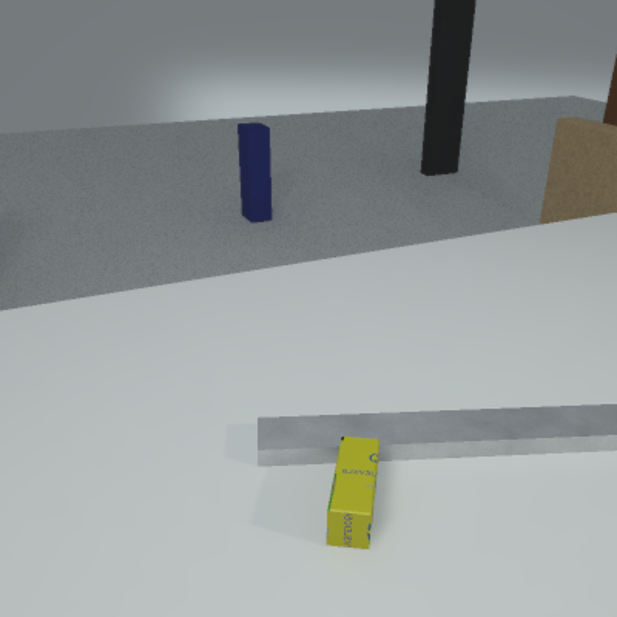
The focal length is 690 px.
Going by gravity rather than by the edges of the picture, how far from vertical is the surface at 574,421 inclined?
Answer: ~90 degrees
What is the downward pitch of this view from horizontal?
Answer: ~25 degrees
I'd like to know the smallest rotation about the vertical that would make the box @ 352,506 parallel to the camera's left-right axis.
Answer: ~81 degrees
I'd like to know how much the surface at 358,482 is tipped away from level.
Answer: ~0 degrees
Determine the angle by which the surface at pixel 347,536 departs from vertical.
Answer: ~0 degrees
